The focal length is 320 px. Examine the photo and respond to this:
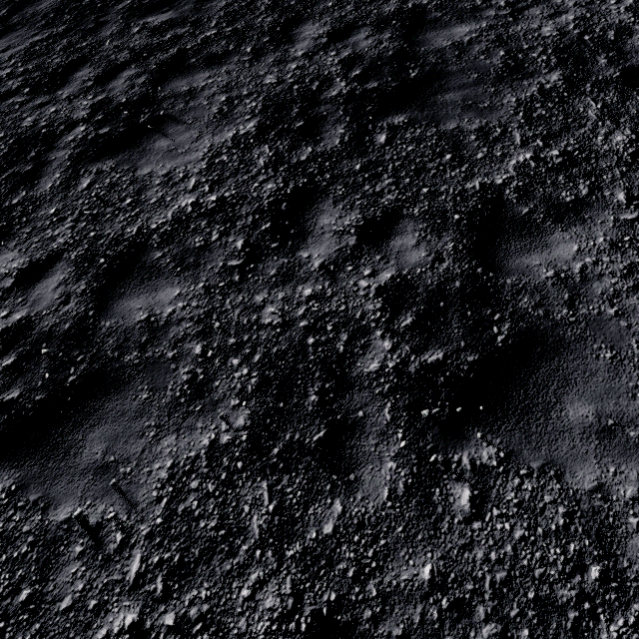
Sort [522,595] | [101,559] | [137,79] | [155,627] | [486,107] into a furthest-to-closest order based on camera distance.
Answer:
1. [137,79]
2. [486,107]
3. [101,559]
4. [155,627]
5. [522,595]

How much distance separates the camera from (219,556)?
2.43m

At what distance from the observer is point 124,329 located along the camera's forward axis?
339 cm

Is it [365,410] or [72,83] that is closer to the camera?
[365,410]

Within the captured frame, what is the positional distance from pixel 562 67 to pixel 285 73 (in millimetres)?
3931

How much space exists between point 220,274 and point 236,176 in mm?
1519

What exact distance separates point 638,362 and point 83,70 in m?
9.14

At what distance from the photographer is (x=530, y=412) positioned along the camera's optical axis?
262 centimetres

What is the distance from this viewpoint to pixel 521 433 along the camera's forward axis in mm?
2557

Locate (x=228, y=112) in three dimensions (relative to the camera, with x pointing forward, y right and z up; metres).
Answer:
(4.79, -1.37, 3.11)

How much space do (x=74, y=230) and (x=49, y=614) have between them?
13.0ft

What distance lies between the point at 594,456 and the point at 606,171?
314 cm

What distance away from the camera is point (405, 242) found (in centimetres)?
347

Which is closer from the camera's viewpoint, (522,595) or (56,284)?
(522,595)

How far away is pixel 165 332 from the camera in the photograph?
332 cm

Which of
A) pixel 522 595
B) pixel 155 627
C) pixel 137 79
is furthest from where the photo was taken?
pixel 137 79

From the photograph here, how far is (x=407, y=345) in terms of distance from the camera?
2973 mm

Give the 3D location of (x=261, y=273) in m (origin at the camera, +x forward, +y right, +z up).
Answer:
(3.50, -0.64, 0.51)

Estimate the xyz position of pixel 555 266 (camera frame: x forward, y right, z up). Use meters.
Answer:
(3.15, 2.33, 0.53)

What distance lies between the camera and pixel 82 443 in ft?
9.58

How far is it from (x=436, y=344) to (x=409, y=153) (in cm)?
257

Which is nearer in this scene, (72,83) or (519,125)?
(519,125)

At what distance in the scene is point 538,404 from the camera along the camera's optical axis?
2633 mm
